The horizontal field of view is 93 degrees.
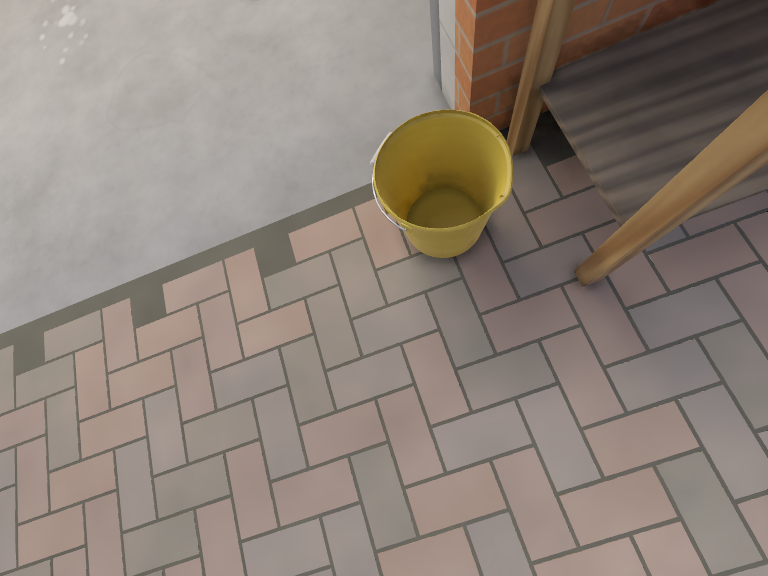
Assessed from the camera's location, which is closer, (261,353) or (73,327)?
(261,353)

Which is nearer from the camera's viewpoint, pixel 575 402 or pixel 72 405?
pixel 575 402

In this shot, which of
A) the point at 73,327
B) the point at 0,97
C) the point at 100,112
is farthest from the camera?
the point at 0,97

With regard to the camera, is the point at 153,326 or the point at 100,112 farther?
the point at 100,112

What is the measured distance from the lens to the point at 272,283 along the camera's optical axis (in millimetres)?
1033

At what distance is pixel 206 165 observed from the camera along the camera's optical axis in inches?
46.66

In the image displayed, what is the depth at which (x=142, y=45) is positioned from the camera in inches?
54.76

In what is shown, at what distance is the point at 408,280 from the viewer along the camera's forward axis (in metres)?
0.962

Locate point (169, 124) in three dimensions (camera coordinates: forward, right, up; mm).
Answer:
(1261, -746, 569)

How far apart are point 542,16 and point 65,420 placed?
152.3cm

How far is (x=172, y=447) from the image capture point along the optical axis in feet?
3.159

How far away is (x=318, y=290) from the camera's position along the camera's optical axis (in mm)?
1002

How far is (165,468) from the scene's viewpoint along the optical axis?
37.48 inches

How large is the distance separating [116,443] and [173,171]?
841 mm

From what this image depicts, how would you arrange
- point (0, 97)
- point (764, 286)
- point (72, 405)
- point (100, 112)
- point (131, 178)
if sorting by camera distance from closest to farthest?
point (764, 286)
point (72, 405)
point (131, 178)
point (100, 112)
point (0, 97)

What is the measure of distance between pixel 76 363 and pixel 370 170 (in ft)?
3.439

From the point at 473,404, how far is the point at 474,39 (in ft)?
2.567

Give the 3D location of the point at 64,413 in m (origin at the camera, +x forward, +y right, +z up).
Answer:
(1.047, -0.923, -0.362)

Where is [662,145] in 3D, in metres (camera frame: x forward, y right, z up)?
(0.691, 0.531, 0.272)

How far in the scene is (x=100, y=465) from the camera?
0.987 meters

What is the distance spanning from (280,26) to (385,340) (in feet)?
3.863

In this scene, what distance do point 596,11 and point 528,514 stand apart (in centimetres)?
107.3

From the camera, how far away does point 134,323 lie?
1.082 metres
